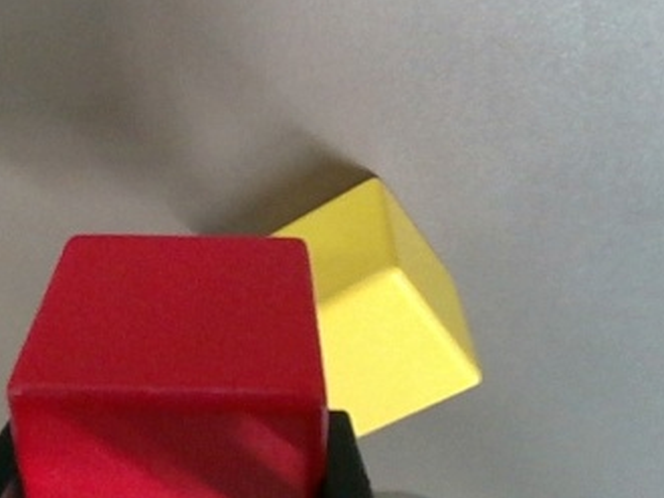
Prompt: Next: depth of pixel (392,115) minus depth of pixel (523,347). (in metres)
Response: -0.053 metres

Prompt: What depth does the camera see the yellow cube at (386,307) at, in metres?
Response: 0.193 metres

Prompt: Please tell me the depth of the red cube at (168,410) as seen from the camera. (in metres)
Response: 0.125 metres

